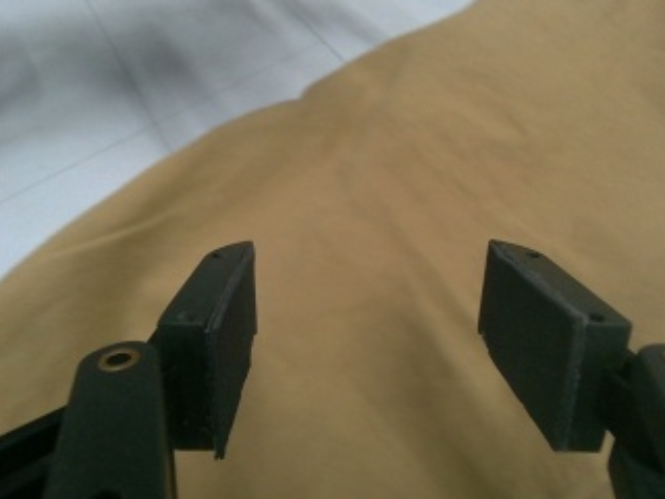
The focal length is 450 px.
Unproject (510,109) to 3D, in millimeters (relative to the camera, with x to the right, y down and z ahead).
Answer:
(65, -51, 166)

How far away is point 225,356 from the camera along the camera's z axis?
7.6 centimetres

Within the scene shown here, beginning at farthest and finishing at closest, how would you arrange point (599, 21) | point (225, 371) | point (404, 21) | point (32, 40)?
1. point (32, 40)
2. point (404, 21)
3. point (599, 21)
4. point (225, 371)

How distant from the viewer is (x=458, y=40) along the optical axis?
178 mm

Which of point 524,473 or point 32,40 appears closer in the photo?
point 524,473

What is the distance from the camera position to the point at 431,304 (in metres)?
0.145

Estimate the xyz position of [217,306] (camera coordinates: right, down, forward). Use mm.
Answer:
(-19, 9, 73)

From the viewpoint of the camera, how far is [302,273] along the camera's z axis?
159 mm

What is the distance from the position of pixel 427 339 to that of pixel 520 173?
0.067 m

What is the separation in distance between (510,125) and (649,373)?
121 millimetres

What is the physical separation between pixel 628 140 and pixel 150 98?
8.15 inches

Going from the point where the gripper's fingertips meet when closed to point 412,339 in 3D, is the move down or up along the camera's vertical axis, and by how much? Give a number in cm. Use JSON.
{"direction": "down", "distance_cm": 2.2}

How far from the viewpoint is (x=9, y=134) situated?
221mm

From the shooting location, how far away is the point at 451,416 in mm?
128

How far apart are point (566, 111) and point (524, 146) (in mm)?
22

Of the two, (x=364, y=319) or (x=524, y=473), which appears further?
(x=364, y=319)

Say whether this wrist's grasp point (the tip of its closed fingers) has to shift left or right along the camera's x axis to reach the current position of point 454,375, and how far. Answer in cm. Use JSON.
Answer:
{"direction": "right", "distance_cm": 2.8}

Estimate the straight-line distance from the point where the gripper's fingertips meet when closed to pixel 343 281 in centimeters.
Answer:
4.4

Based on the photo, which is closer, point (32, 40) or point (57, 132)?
point (57, 132)

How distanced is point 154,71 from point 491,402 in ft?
0.719

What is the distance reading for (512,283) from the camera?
8.8 centimetres

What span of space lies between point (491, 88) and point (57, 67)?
0.740ft

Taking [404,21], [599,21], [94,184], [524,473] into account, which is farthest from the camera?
[404,21]

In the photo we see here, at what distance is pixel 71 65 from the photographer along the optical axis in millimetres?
242

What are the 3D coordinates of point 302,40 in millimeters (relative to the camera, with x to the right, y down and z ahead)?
(-15, -107, 231)

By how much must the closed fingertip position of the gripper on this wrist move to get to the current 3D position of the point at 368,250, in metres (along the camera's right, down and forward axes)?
(0.005, -0.006, 0.046)

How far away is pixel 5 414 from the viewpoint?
0.413 feet
